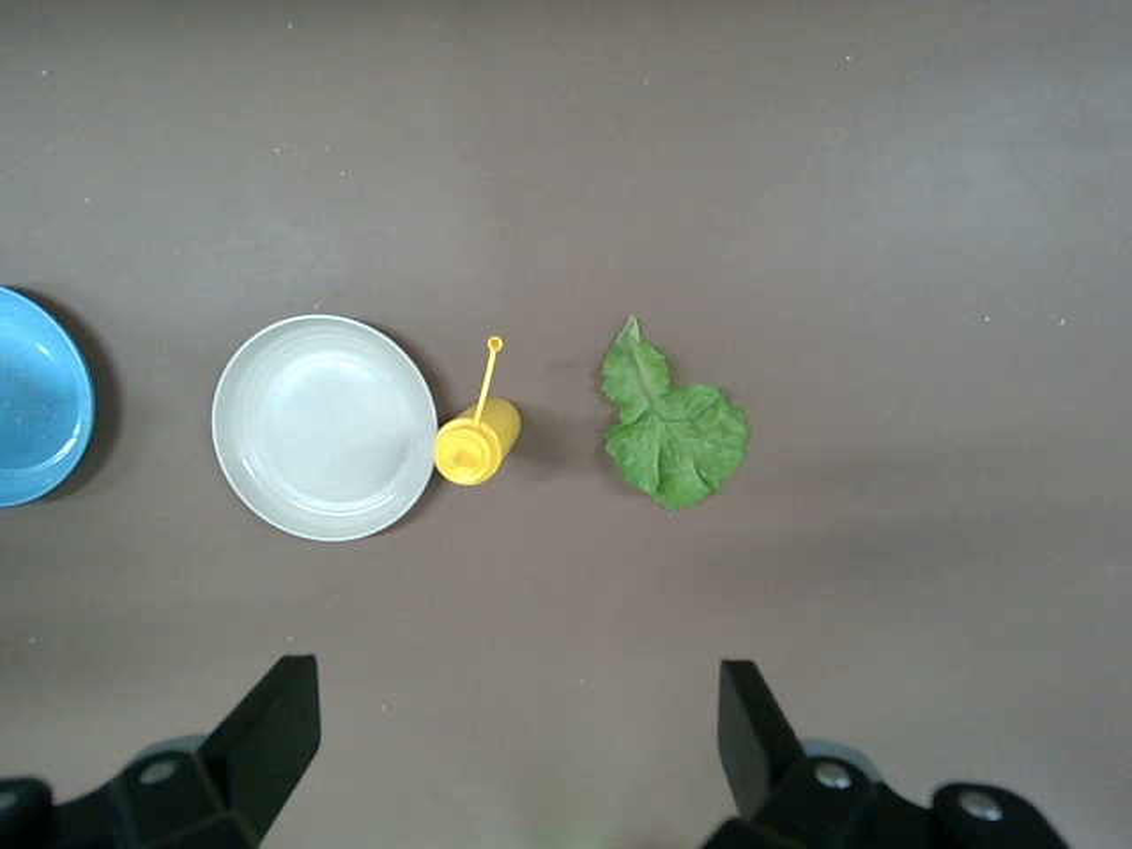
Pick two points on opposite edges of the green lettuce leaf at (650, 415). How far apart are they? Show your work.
Actual span ≈ 14.0 cm
Edges: (604, 376), (724, 478)
Span in pixels = √((724 − 604)² + (478 − 376)²) = 157 px
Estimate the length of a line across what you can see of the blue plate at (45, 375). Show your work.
Actual span ≈ 15.9 cm
Edges: (46, 313), (46, 492)
Span in pixels = 492 − 313 = 179 px
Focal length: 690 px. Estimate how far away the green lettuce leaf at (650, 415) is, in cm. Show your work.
Depth = focal length × actual span / span in pixels = 690 × 14.0 / 157 = 61.5 cm
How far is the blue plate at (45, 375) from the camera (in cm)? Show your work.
Depth = focal length × actual span / span in pixels = 690 × 15.9 / 179 = 61.3 cm
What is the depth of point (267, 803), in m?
0.125
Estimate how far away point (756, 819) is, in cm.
9.2
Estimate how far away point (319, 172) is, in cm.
58.1
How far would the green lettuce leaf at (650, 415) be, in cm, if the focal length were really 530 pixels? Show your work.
Depth = focal length × actual span / span in pixels = 530 × 14.0 / 157 = 47.3 cm
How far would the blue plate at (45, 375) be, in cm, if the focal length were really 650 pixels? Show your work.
Depth = focal length × actual span / span in pixels = 650 × 15.9 / 179 = 57.7 cm
